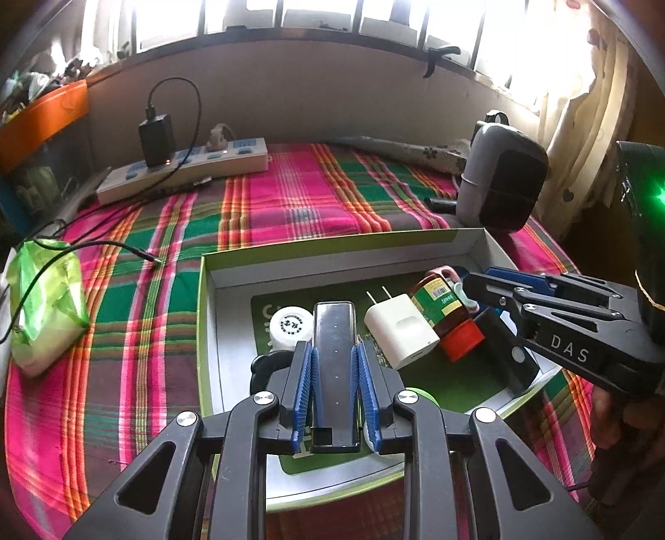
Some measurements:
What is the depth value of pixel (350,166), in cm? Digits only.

34.2

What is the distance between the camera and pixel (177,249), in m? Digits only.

0.196

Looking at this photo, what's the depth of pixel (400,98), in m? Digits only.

0.395

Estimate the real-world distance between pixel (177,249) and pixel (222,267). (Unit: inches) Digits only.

3.0

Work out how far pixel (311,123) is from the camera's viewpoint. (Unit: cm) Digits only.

40.5

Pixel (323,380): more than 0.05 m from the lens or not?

yes

